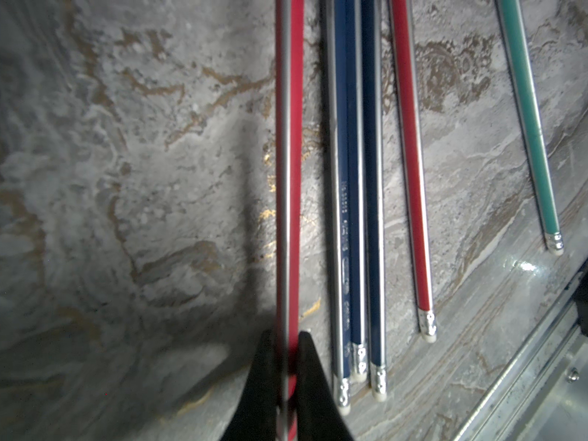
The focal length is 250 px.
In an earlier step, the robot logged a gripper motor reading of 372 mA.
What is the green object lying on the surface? It is a pencil with an eraser on its end.
Checking: how far is the spot at column 176, row 377 from the pencils seen at column 370, row 191, in centimetres? 9.6 cm
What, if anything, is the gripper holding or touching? The gripper is holding a long red and silver stick.
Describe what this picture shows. A dark gripper holds a long red and silver stick above a grey and brown marbled surface, where several pencils with white erasers are lying.
is the camera less than 20 cm away from the pencils seen at column 370, row 191
Reply YES or NO. YES
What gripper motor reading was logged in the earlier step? 372 mA
camera-to-spot at column 432, row 424 minus camera-to-spot at column 232, row 183, in centimetres? 7.7 cm
